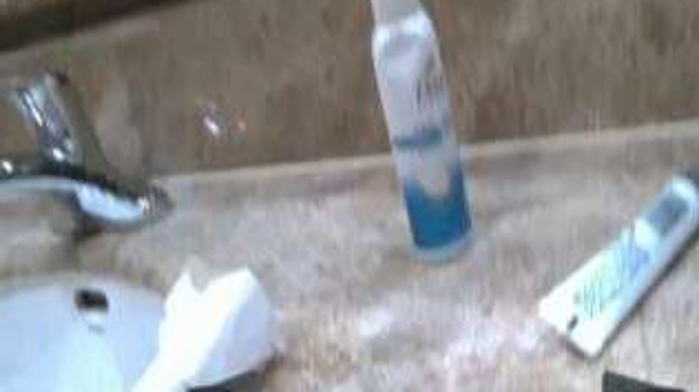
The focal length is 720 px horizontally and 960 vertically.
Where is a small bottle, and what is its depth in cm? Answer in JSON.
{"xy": [412, 78], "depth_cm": 40.8}
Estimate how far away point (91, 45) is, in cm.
71.5
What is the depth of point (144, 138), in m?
0.718
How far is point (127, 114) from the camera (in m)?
0.720
